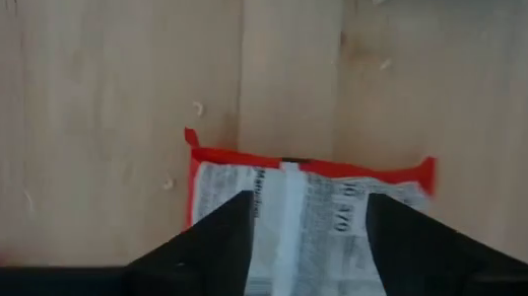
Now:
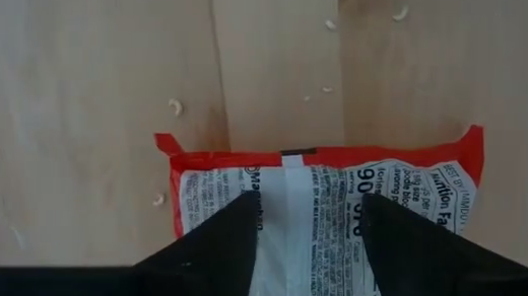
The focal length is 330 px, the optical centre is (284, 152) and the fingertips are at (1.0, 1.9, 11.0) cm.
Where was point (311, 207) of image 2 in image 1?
[305, 202]
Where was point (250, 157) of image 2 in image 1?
[256, 159]
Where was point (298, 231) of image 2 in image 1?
[290, 220]
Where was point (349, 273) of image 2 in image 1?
[328, 258]
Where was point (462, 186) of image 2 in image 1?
[420, 200]
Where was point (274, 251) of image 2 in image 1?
[268, 232]
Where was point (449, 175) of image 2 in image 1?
[410, 192]
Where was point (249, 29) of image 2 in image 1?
[267, 58]
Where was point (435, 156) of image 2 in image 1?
[399, 177]
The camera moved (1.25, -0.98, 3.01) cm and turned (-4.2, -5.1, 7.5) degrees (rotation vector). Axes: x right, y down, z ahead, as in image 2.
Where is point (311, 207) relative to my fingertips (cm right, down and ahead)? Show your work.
Match in image 1: (305, 202)
Lens distortion: small
With the camera's turn undone = (305, 202) rotated by (4.2, 5.1, -7.5) degrees = (339, 173)
Disparity in y = 173 - 207 = -34 px
Pixels from centre = 173 - 152 = 21 px
Depth = (focal length * move down - pixels from centre * move ahead) / disparity = (330 * (-0.98) - 21 * 3.01) / (-34) = (-323.4 - 63.21) / (-34) = -386.61 / (-34) = 11.4 cm
Right of the camera = (x - centre x) * depth / focal length = (311 - 284) * 11.4 / 330 = 0.9 cm
Down from the camera = (y - centre y) * depth / focal length = (207 - 152) * 11.4 / 330 = 1.9 cm
From the fingertips = (right, down, depth) - fingertips = (0.9, 1.9, 11.4) - (1.0, 1.9, 11.0) = (-0.1, 0.0, 0.4) cm
Between the fingers? yes
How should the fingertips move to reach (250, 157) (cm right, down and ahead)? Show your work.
Match in image 1: (256, 159)
Lens distortion: small
With the camera's turn undone = (256, 159) rotated by (4.2, 5.1, -7.5) degrees = (285, 137)
Disparity in x = 285 - 250 = 35 px
Pixels from centre = 285 - 284 = 1 px
Depth = (focal length * move right - pixels from centre * move ahead) / disparity = (330 * 1.25 - 1 * 3.01) / 35 = (412.5 - 3.01) / 35 = 409.49 / 35 = 11.7 cm
Right of the camera = (x - centre x) * depth / focal length = (250 - 284) * 11.7 / 330 = -1.2 cm
Down from the camera = (y - centre y) * depth / focal length = (157 - 152) * 11.7 / 330 = 0.2 cm
From the fingertips = (right, down, depth) - fingertips = (-1.2, 0.2, 11.7) - (1.0, 1.9, 11.0) = (-2.2, -1.7, 0.7) cm
Between the fingers? maybe
